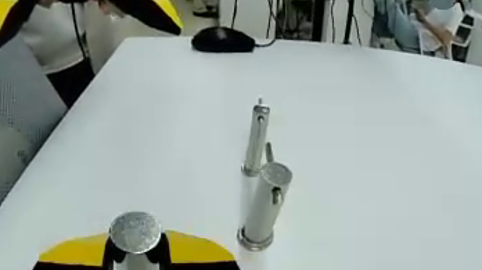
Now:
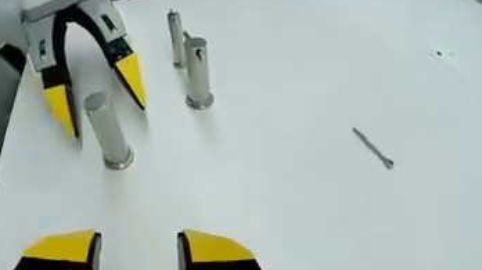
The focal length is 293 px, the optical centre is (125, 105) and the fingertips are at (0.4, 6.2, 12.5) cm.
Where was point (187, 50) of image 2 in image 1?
[264, 177]
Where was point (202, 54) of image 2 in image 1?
[280, 194]
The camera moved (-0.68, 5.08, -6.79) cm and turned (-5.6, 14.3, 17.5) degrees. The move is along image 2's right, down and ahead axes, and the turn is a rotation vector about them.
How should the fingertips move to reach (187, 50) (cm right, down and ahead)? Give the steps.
In image 1: (264, 177)
Lens distortion: noticeable, but triangulation still works here
Corrected for the turn = (264, 177) rotated by (5.6, -14.3, -17.5) degrees = (191, 113)
Shift in y = 113 − 50 = 63 px
Pixels from centre = 113 − 105 = 8 px
Depth = (focal length × move down − pixels from centre × move ahead) ÷ shift = (293 × 5.08 − 8 × (-6.79)) ÷ 63 = (1488.44 − (-54.32)) ÷ 63 = 1542.76 ÷ 63 = 24.5 cm
Right of the camera ≈ 5.3 cm
Down from the camera ≈ -4.7 cm
Offset = (right, down, depth) − fingertips = (5.3, -4.7, 24.5) − (0.4, 6.2, 12.5) = (4.9, -10.9, 12.0) cm
Between the fingers? no
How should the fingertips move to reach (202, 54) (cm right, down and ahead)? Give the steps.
In image 1: (280, 194)
Lens distortion: noticeable, but triangulation still works here
Corrected for the turn = (280, 194) rotated by (5.6, -14.3, -17.5) degrees = (208, 123)
Shift in y = 123 − 54 = 69 px
Pixels from centre = 123 − 105 = 18 px
Depth = (focal length × move down − pixels from centre × move ahead) ÷ shift = (293 × 5.08 − 18 × (-6.79)) ÷ 69 = (1488.44 − (-122.22)) ÷ 69 = 1610.66 ÷ 69 = 23.3 cm
Right of the camera ≈ 6.4 cm
Down from the camera ≈ -4.2 cm
Offset = (right, down, depth) − fingertips = (6.4, -4.2, 23.3) − (0.4, 6.2, 12.5) = (6.0, -10.4, 10.8) cm
Between the fingers? no
